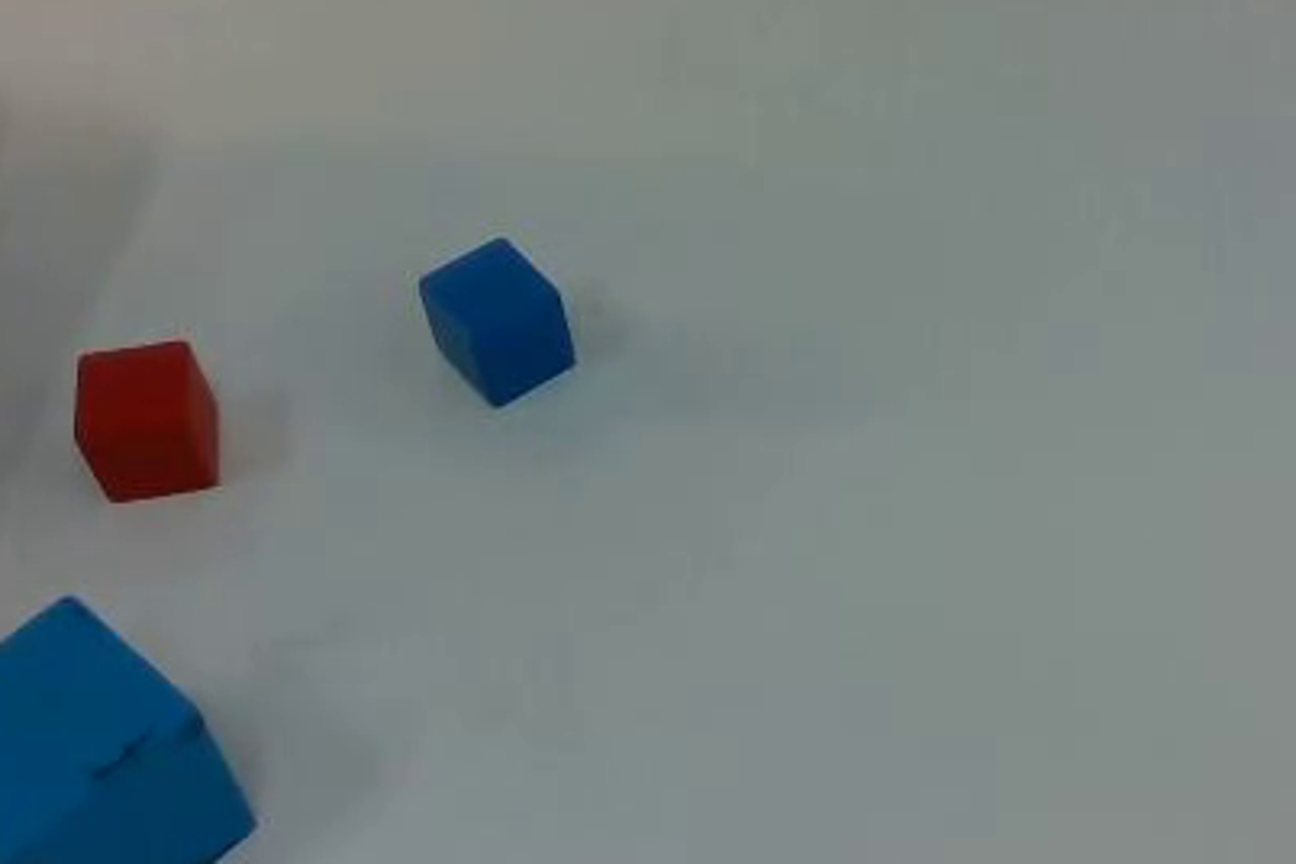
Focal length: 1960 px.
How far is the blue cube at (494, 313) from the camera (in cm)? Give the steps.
Physical size: about 4.0 cm
Edges: (462, 255), (534, 384)
Size in the image = sqrt((534 - 462)^2 + (384 - 255)^2) = 148 px
Distance = focal length * physical size / size in the image = 1960 * 4.0 / 148 = 53.0 cm
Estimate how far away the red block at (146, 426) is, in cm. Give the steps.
Physical size: about 3.9 cm
Edges: (135, 349), (157, 496)
Size in the image = sqrt((157 - 135)^2 + (496 - 349)^2) = 149 px
Distance = focal length * physical size / size in the image = 1960 * 3.9 / 149 = 51.3 cm
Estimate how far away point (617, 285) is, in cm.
57.1
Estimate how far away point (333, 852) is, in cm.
45.1
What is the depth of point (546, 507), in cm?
51.6
